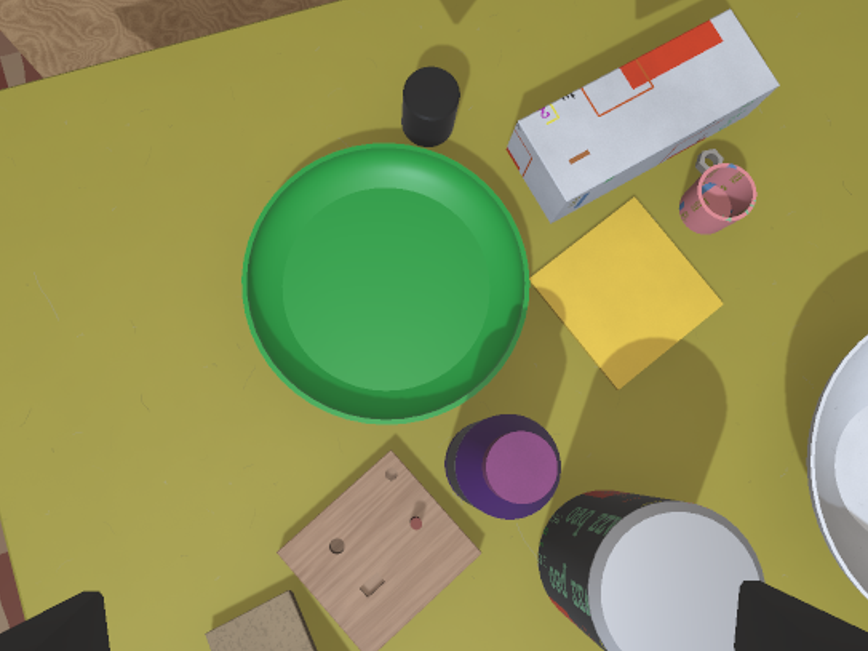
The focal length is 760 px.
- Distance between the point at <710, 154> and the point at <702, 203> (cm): 4.9
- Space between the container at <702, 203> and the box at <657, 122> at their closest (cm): 2.0
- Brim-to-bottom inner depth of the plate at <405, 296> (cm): 1.7
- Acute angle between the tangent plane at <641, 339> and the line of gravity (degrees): 90
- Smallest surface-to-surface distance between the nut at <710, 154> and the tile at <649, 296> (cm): 4.2
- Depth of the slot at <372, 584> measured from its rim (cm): 0.4
